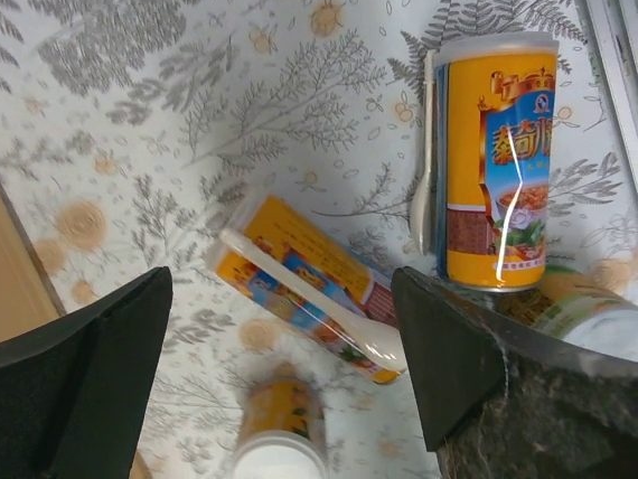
1. What's the remaining forward stroke to the white lid at 519,41?
13.5 centimeters.
2. Where does the white lid at 519,41 sit laterally compared with the fingertips?
Right by 12.4 centimeters.
